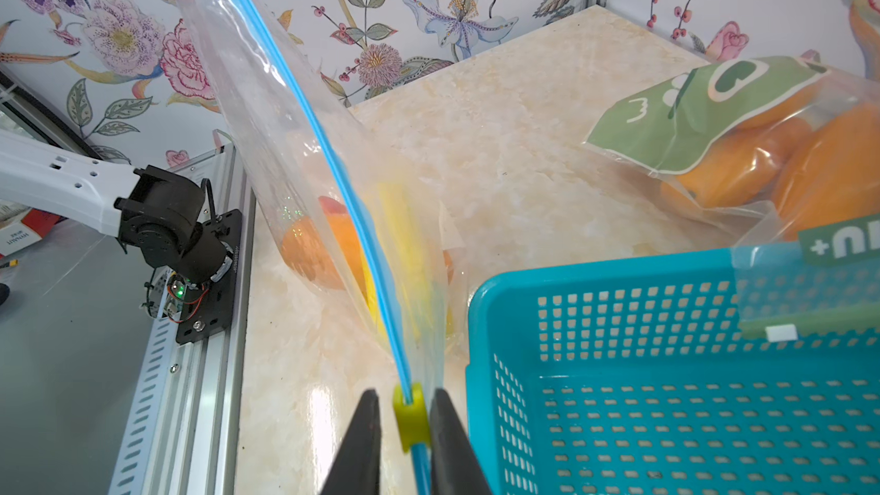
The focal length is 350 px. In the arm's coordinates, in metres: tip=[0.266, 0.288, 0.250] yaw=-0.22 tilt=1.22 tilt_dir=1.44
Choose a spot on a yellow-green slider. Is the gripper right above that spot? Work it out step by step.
Yellow-green slider: at (411, 425)
Where the gripper would land: (412, 414)
Error right in the picture ≈ 0.002 m
Error up in the picture ≈ -0.005 m
Picture right, in the arm's axes = (cos(yaw), sin(yaw)) = (cos(-0.22), sin(-0.22)) = (0.976, -0.218)
Picture up, in the arm's axes = (-sin(yaw), cos(yaw)) = (0.218, 0.976)
Move = error right × picture right + error up × picture up = 0.002 × (0.976, -0.218) + (-0.005) × (0.218, 0.976) = (0.001, -0.005) m
Target = tip + move = (0.266, 0.288) + (0.001, -0.005) = (0.267, 0.283) m
Length of the move = √(0.001² + (-0.005)²) = 0.005 m
Lined up (within 0.02 m)? 0.005 < 0.02, so yes
